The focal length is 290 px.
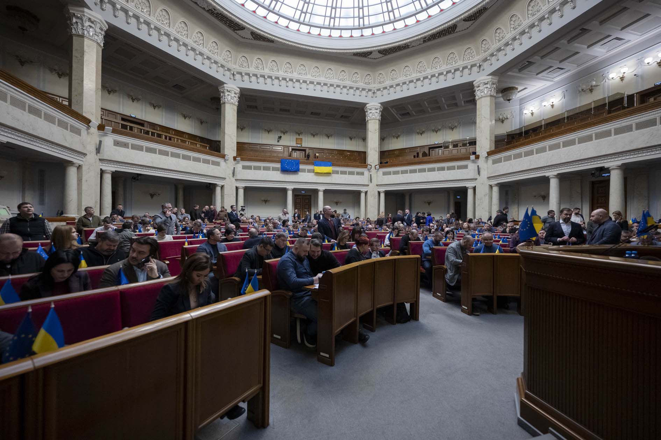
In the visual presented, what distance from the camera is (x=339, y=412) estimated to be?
227 cm

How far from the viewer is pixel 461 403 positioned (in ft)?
7.84

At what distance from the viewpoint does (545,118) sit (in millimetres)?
16016

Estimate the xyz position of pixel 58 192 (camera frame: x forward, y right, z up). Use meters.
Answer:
(10.17, -9.50, 0.97)

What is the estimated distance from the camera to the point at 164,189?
16.1 meters

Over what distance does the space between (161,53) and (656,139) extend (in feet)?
59.5

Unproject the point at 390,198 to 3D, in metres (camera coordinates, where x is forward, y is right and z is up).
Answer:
(21.27, 4.36, 1.60)

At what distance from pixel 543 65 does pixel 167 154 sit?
18.2 m

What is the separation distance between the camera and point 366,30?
59.9ft

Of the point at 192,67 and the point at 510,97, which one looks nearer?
the point at 192,67

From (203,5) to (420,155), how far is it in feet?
49.5

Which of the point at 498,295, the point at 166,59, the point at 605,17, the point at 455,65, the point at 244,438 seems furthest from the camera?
the point at 455,65

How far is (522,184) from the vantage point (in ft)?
50.8

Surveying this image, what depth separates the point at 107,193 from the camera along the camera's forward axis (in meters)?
10.9

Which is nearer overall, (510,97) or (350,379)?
(350,379)

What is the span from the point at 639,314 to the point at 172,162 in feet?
49.2

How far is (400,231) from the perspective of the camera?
8789 mm

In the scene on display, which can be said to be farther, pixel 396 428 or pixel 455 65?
pixel 455 65

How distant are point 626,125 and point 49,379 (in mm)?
13847

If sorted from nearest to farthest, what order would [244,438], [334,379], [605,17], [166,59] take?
[244,438] < [334,379] < [605,17] < [166,59]

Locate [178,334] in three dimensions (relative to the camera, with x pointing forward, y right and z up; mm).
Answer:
(1490, -781, -585)

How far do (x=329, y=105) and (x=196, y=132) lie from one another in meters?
8.82

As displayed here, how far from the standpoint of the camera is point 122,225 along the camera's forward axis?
219 inches
